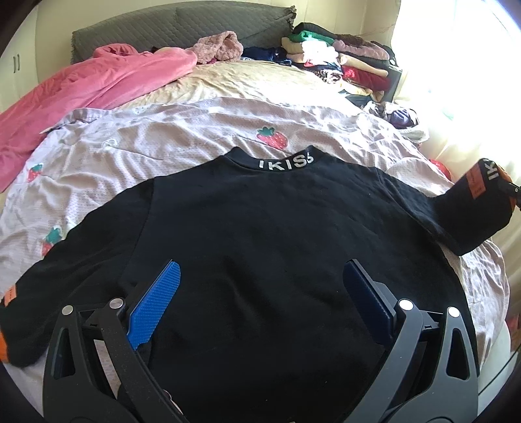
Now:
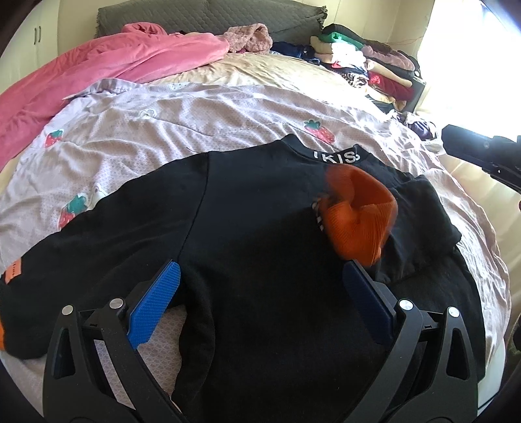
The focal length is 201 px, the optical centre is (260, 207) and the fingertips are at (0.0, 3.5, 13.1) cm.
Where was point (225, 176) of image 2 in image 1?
[167, 199]
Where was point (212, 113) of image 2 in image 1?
[164, 135]
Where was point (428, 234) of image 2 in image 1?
[402, 226]
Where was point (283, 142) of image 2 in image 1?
[225, 157]
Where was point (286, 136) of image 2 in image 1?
[232, 149]
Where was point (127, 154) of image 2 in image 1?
[90, 186]
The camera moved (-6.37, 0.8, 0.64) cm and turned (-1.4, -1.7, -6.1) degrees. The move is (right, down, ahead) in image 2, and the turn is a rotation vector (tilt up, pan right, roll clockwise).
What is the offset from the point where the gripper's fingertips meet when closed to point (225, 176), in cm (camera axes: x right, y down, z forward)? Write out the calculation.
Same point in image 1: (167, 199)
Lens distortion: too large to triangulate
Depth by eye ≈ 21.1 cm
Right of the camera = (x - centre x) · depth / focal length = (225 - 260) · 21.1 / 201 = -3.7 cm
Down from the camera = (y - centre y) · depth / focal length = (176 - 207) · 21.1 / 201 = -3.3 cm
From the fingertips = (right, down, depth) - fingertips = (-3.7, -3.3, 21.1) - (0.0, 3.5, 13.1) = (-3.7, -6.8, 8.0) cm
Between the fingers? no
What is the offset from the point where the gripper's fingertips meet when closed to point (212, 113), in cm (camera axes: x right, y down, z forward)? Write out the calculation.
Same point in image 1: (164, 135)
Lens distortion: too large to triangulate
Depth by eye ≈ 29.9 cm
Right of the camera ≈ -7.8 cm
Down from the camera ≈ -15.6 cm
From the fingertips = (right, down, depth) - fingertips = (-7.8, -15.6, 29.9) - (0.0, 3.5, 13.1) = (-7.8, -19.1, 16.8) cm
Between the fingers? no
